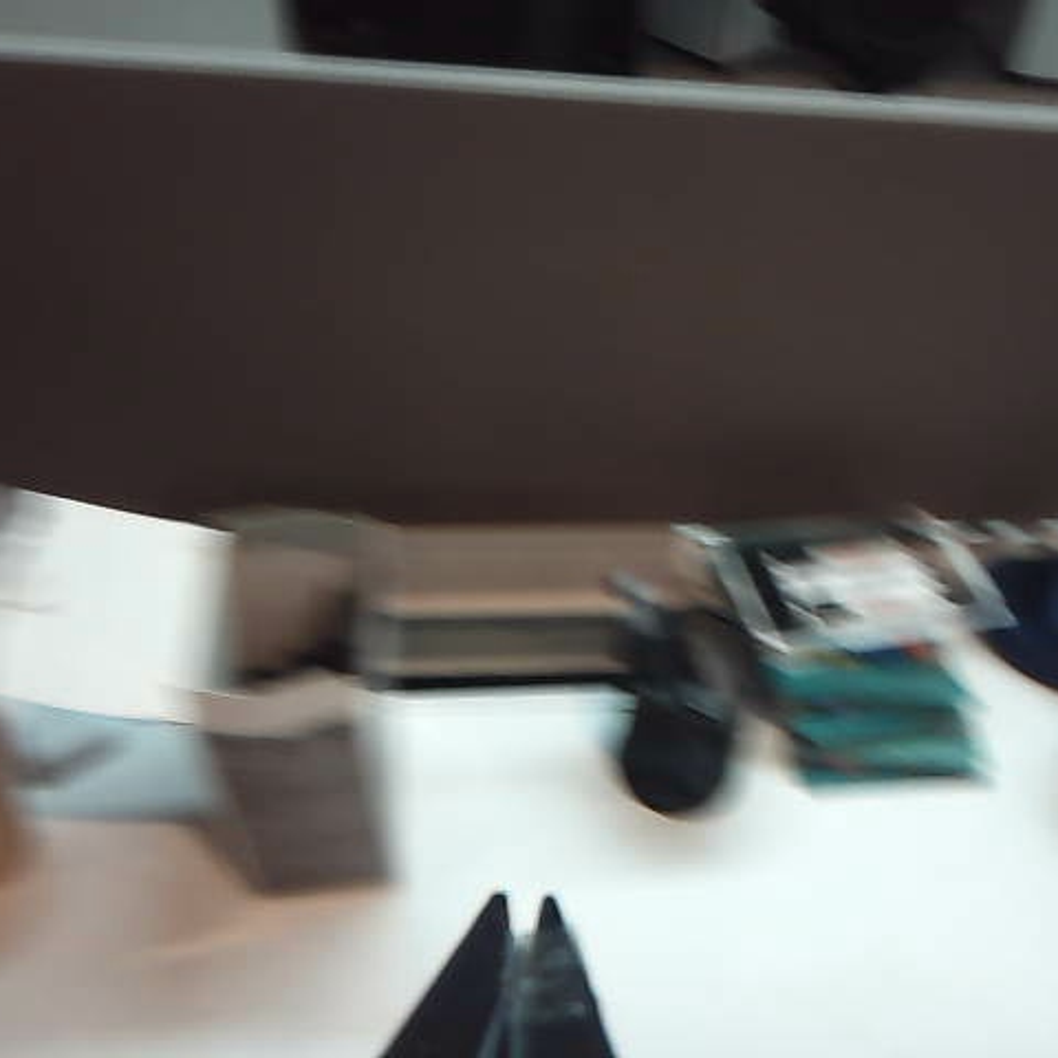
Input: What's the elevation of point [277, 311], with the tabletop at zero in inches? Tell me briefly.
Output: It's 8.4 inches up.
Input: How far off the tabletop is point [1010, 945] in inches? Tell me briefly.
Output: It's 0.0 inches up.
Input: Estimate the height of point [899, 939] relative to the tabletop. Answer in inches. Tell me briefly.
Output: It's 0.0 inches up.
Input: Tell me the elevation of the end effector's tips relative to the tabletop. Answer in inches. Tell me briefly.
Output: I'd estimate 18.0 inches.
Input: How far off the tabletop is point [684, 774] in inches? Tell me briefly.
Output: Its height is 1.1 inches.
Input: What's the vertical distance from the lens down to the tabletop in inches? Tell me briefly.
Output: The camera is at 21.6 inches.
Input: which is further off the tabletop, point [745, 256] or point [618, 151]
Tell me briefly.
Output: It's point [618, 151].
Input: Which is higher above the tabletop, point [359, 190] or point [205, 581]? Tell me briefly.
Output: It's point [359, 190].
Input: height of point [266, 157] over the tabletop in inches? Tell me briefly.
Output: Its height is 12.2 inches.
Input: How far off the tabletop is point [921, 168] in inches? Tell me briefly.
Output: Its height is 12.7 inches.
